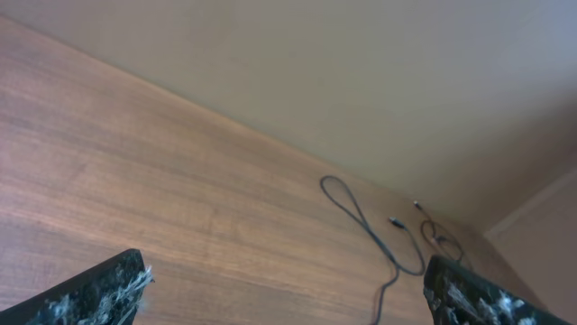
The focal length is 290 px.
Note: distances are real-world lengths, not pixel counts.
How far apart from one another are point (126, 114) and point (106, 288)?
1.491 feet

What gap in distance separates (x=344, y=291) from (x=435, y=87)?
0.503m

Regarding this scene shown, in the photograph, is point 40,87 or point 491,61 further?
point 491,61

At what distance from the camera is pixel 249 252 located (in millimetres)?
379

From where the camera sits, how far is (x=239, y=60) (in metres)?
0.584

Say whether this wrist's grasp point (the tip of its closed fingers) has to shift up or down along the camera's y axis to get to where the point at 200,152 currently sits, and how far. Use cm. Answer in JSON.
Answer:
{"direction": "up", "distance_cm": 5.2}

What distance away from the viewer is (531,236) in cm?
88.6

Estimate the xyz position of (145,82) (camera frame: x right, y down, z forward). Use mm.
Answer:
(-279, -156, 565)

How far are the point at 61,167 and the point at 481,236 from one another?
1116 mm

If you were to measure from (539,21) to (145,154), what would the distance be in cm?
80.7

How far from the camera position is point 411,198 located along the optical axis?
84.8 centimetres

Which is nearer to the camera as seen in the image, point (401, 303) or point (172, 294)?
point (172, 294)

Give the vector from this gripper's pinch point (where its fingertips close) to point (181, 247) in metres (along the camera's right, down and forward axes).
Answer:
(-0.121, 0.062, 0.236)

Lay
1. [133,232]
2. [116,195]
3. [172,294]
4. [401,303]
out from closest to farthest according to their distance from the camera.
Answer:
1. [172,294]
2. [133,232]
3. [116,195]
4. [401,303]

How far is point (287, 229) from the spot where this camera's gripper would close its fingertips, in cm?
36.6

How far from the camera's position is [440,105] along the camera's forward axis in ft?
2.276

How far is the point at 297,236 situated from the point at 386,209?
341 millimetres

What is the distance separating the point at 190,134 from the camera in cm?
51.1

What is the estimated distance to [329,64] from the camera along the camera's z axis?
0.610m

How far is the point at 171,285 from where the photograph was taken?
29.2 centimetres

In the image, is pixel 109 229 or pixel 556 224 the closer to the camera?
pixel 109 229

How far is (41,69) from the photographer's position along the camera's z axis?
435mm

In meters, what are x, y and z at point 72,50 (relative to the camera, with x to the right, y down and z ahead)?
(-0.388, -0.202, 0.518)

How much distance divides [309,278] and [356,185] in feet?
1.208

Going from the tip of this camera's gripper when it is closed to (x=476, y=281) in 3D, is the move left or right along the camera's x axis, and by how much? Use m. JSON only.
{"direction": "right", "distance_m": 0.048}

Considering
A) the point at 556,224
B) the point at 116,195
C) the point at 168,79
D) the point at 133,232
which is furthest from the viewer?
the point at 556,224

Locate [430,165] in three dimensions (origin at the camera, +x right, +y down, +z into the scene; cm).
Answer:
(38.3, 0.7, 79.1)
